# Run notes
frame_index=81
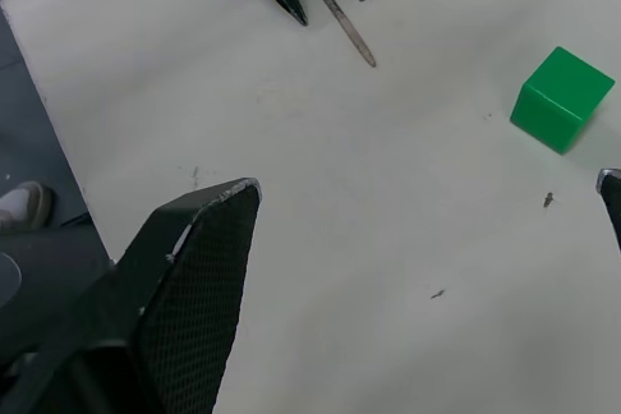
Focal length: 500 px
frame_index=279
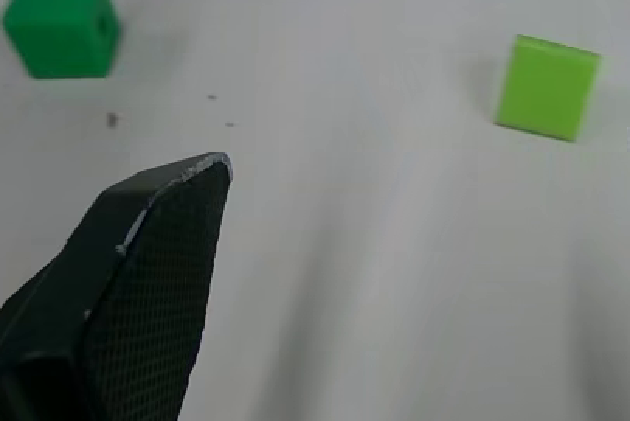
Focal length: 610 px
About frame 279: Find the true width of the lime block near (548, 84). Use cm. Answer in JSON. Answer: {"answer_cm": 2.8}
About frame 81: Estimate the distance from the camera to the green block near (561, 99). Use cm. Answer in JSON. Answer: {"answer_cm": 20.3}
